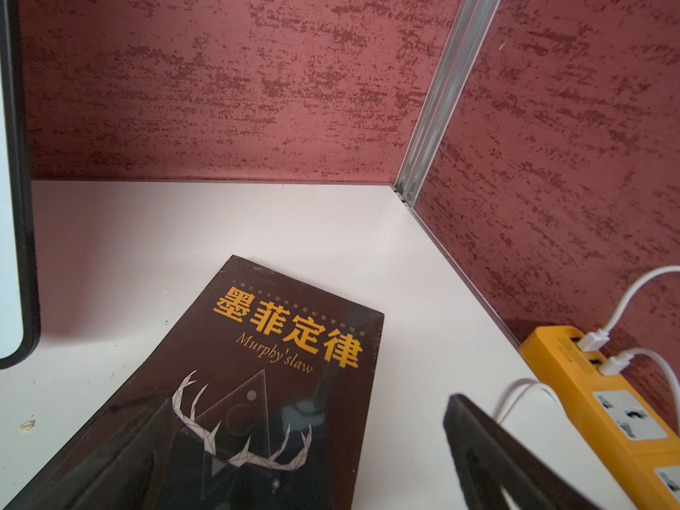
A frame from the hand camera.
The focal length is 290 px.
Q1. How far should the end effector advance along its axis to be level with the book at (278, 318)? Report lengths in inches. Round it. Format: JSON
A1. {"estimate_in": 5}

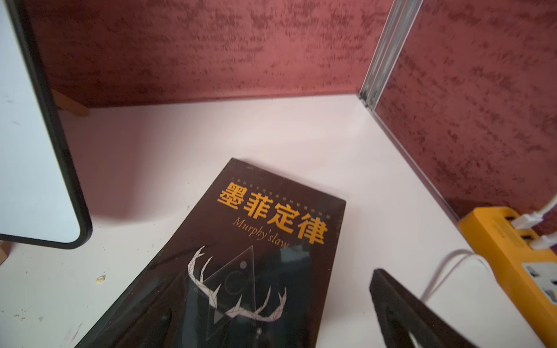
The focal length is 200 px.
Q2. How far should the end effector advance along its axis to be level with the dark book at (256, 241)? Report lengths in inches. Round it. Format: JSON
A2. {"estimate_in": 3}

